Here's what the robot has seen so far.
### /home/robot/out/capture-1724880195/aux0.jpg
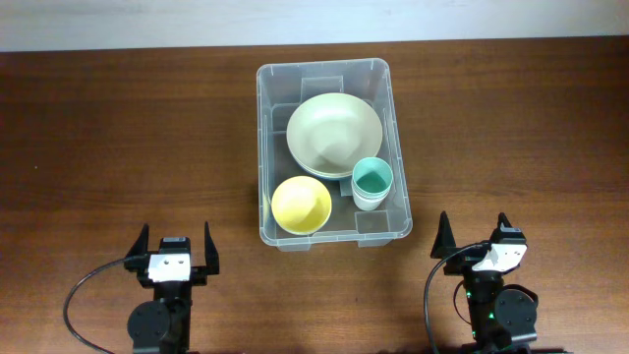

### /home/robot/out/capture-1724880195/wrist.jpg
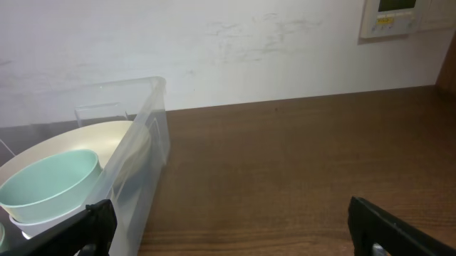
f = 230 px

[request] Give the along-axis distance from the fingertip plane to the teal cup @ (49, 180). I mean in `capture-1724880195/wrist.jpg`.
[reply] around 11.0 centimeters
